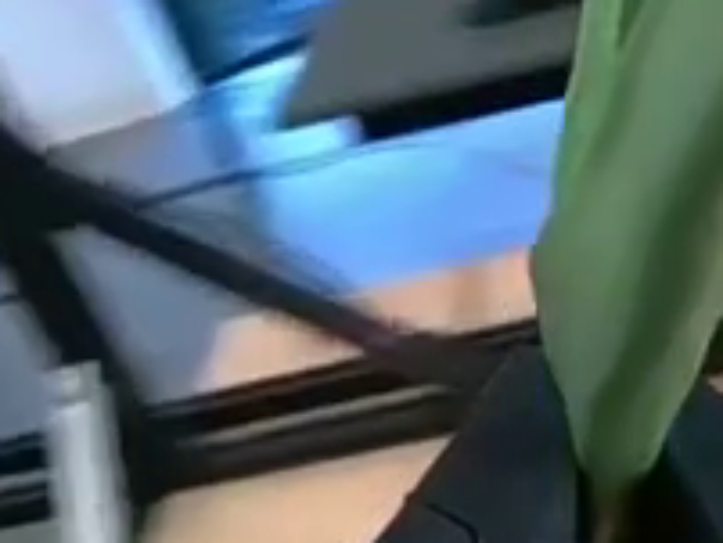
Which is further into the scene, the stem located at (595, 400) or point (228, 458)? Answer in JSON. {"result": "point (228, 458)"}
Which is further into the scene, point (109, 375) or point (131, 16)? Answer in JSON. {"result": "point (131, 16)"}
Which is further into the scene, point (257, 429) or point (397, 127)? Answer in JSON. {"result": "point (397, 127)"}
